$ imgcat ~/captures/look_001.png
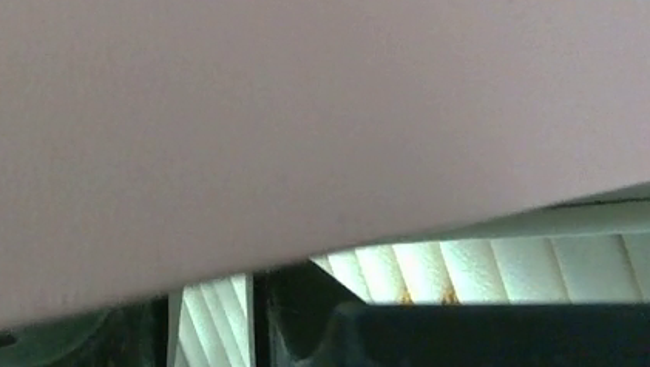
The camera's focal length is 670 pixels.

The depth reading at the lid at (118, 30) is 4.4 centimetres.
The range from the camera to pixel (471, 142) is 6.3 centimetres.
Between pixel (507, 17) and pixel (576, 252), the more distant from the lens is pixel (576, 252).
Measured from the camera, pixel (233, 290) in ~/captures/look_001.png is 23.2 centimetres away.
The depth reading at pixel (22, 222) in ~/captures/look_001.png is 3.9 centimetres.
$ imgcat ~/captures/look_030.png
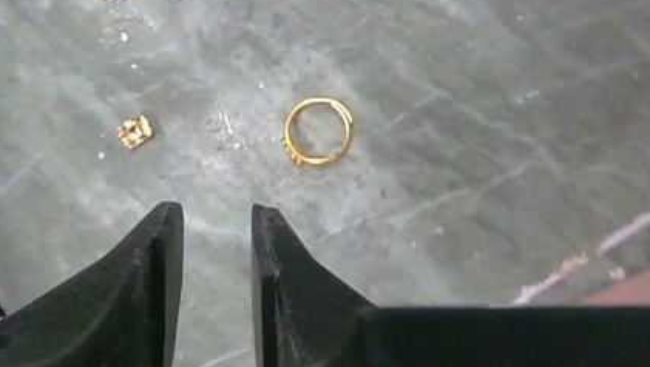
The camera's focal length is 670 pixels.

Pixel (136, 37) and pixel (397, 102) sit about 9.3 centimetres from each other.
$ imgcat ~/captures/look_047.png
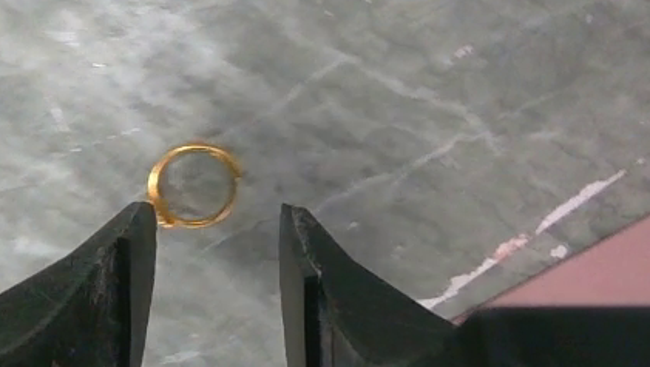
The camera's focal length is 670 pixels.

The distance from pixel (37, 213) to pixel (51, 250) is 1.1 centimetres.
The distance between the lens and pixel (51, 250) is 17.4 centimetres.
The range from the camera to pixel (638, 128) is 16.4 centimetres.
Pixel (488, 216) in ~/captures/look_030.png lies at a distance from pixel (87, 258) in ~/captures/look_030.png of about 14.6 centimetres.
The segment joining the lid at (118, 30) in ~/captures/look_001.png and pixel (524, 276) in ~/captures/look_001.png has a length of 11.1 centimetres.
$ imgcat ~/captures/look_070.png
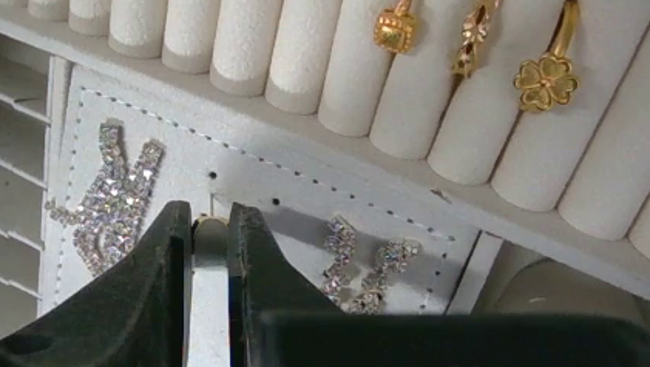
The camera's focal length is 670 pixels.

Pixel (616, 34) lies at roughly 12.1 centimetres from the camera.
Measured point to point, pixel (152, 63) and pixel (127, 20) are 1.2 centimetres apart.
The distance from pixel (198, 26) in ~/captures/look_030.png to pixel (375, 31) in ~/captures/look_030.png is 6.0 centimetres.
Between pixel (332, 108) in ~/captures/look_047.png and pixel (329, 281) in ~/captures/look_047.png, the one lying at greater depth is pixel (332, 108) in ~/captures/look_047.png.
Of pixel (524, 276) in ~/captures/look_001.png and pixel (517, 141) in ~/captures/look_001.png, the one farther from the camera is pixel (524, 276) in ~/captures/look_001.png.
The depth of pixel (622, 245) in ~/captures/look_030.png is 21.1 centimetres.
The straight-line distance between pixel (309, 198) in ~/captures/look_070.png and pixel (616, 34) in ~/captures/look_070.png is 6.8 centimetres.
